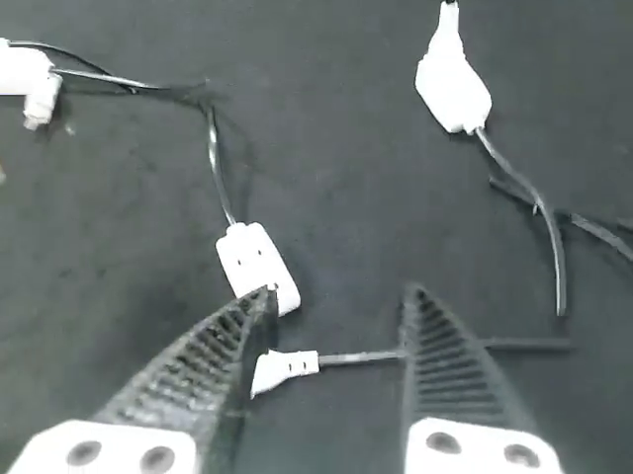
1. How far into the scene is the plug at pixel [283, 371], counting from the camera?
22.4 centimetres
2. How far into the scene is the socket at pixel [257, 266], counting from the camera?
23.5 centimetres
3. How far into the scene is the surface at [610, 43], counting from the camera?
30.4 centimetres
